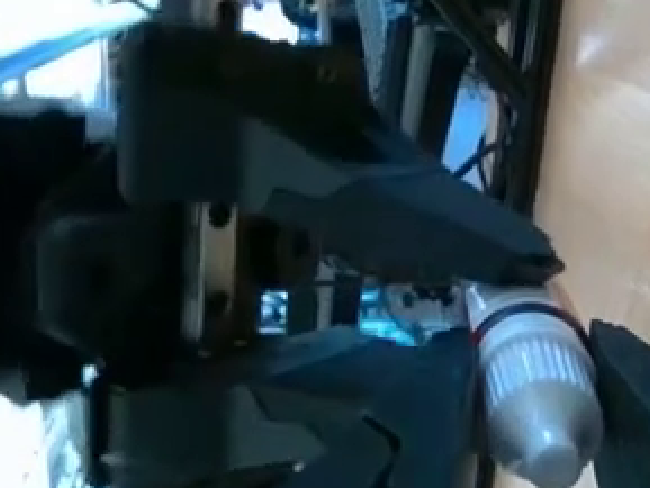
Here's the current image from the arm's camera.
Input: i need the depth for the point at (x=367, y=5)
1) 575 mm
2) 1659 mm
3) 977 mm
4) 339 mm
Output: 3)
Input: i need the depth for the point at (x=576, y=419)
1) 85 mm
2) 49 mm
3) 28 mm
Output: 1)
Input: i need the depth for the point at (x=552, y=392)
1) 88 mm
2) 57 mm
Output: 1)
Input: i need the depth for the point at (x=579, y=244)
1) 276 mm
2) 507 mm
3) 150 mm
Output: 2)
